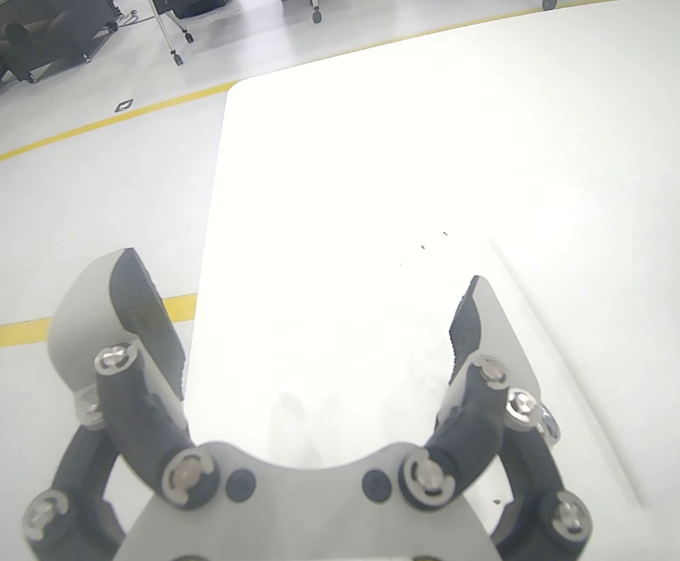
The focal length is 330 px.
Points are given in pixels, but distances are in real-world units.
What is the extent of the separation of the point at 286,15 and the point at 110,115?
147.6 centimetres

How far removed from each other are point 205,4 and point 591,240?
361.3 centimetres

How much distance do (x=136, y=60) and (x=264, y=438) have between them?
130.80 inches

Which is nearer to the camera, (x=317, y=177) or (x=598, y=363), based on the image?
(x=598, y=363)

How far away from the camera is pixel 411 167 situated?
13.03 inches

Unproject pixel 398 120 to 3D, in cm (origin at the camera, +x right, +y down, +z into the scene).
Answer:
(6.8, -18.6, 37.0)

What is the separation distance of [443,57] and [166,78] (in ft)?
8.030

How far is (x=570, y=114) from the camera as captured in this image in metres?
0.330

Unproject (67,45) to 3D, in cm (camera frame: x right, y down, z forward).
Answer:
(-251.8, -217.6, 254.4)

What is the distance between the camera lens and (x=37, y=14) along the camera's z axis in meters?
2.303

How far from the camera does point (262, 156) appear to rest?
0.382 meters

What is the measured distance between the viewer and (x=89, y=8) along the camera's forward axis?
2605mm

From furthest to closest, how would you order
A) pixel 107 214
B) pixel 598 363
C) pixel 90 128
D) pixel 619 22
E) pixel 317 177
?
pixel 90 128 → pixel 107 214 → pixel 619 22 → pixel 317 177 → pixel 598 363

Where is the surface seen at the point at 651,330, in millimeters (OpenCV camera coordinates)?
(209, 34, 223)

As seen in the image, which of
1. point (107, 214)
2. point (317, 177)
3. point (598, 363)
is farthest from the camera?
point (107, 214)

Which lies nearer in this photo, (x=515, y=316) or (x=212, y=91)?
(x=515, y=316)

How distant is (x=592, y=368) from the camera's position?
0.720ft

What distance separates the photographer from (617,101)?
328mm

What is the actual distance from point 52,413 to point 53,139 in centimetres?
202.0

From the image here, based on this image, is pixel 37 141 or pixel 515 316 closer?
pixel 515 316

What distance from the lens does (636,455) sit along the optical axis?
0.633ft

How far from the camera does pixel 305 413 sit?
236mm

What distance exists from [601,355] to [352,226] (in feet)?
0.684
